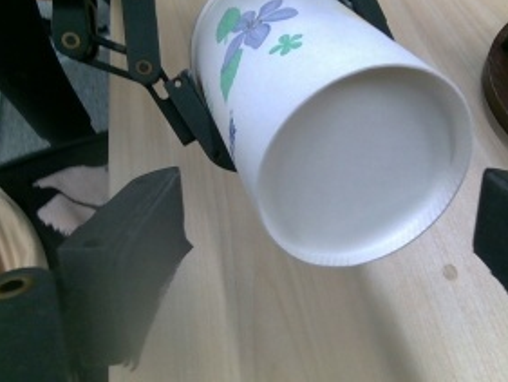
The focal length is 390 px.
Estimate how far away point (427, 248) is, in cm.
17.2
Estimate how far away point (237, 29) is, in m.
0.108
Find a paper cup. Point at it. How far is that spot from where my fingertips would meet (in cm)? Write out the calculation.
Where the fingertips would meet: pixel (325, 187), depth ≈ 11.2 cm
Paper cup: pixel (340, 116), depth ≈ 8.2 cm
Forward = object depth - fingertip depth = 8.2 - 11.2 = -3.0 cm
Right of the fingertips ≈ 0.1 cm
Down from the fingertips ≈ -1.6 cm
Total distance = √(forward² + right² + down²) = √((-3.0)² + 0.1² + (-1.6)²) = 3.4 cm
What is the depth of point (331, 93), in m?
0.078
